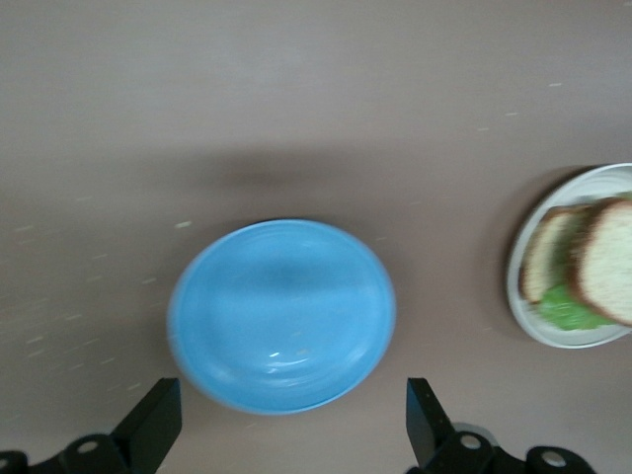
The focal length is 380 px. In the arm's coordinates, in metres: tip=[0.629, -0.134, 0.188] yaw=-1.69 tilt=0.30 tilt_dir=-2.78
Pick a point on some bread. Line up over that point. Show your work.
Bread: at (599, 264)
Spot straight below the gripper: (276, 240)
Gap right in the image ≈ 0.303 m
Gap up in the image ≈ -0.036 m
Image right, in the arm's axes = (cos(yaw), sin(yaw)) = (cos(-1.69), sin(-1.69)) = (-0.119, -0.993)
Image up, in the arm's axes = (-sin(yaw), cos(yaw)) = (0.993, -0.119)
Move = gap right * image right + gap up * image up = 0.303 * (-0.119, -0.993) + (-0.036) * (0.993, -0.119) = (-0.072, -0.297) m
Target = tip + move = (0.629, -0.134) + (-0.072, -0.297) = (0.557, -0.431) m
Length of the move = sqrt((-0.072)^2 + (-0.297)^2) = 0.306 m
Lined up already (within 0.02 m)? 0.306 >= 0.02, so no
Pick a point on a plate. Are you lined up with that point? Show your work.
Plate: at (281, 311)
Spot straight below the gripper: (276, 240)
Gap right in the image ≈ 0.001 m
Gap up in the image ≈ -0.073 m
Image right, in the arm's axes = (cos(yaw), sin(yaw)) = (cos(-1.69), sin(-1.69)) = (-0.119, -0.993)
Image up, in the arm's axes = (-sin(yaw), cos(yaw)) = (0.993, -0.119)
Move = gap right * image right + gap up * image up = 0.001 * (-0.119, -0.993) + (-0.073) * (0.993, -0.119) = (-0.073, 0.008) m
Target = tip + move = (0.629, -0.134) + (-0.073, 0.008) = (0.556, -0.126) m
Length of the move = sqrt((-0.073)^2 + 0.008^2) = 0.073 m
Lined up (within 0.02 m)? 0.073 >= 0.02, so no
